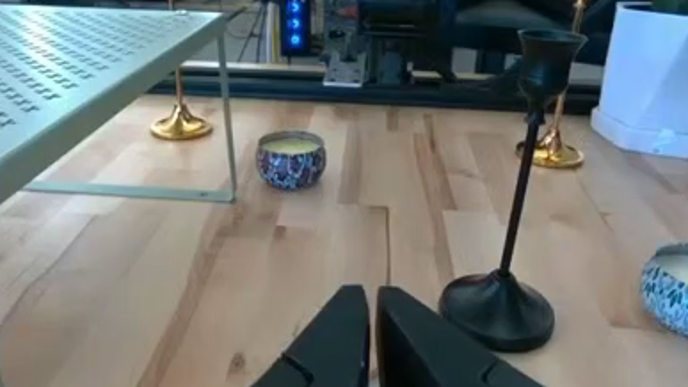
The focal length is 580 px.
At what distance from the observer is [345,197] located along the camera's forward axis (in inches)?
19.37

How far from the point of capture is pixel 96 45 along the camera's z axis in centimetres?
31.1

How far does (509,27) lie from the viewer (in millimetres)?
930

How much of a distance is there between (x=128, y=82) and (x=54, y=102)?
0.140ft

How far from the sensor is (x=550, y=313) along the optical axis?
35.1 cm

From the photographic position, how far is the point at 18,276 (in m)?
0.376

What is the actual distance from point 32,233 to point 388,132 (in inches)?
13.93

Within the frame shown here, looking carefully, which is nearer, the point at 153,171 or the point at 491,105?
the point at 153,171

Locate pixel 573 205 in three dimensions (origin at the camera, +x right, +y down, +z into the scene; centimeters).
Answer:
(19.3, 1.0, 49.5)

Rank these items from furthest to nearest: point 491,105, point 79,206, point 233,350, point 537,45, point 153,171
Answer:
point 491,105 → point 153,171 → point 79,206 → point 233,350 → point 537,45

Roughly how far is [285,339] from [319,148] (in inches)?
8.25

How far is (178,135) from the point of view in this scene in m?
0.581

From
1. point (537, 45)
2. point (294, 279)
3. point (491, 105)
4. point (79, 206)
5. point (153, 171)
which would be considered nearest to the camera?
point (537, 45)

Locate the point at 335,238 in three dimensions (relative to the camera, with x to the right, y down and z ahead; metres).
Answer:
(-0.007, 0.035, 0.436)

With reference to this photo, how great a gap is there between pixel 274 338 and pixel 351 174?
0.725 ft

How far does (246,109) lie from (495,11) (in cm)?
53.0

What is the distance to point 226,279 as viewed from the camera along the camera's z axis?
38.7 centimetres

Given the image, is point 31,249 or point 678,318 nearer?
point 678,318

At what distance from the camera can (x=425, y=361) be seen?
0.075 meters

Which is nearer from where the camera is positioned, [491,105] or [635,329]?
[635,329]

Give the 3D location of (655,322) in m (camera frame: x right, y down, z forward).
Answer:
(0.194, 0.081, 0.364)

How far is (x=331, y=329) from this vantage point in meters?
0.085

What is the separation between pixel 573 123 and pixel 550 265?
313 millimetres
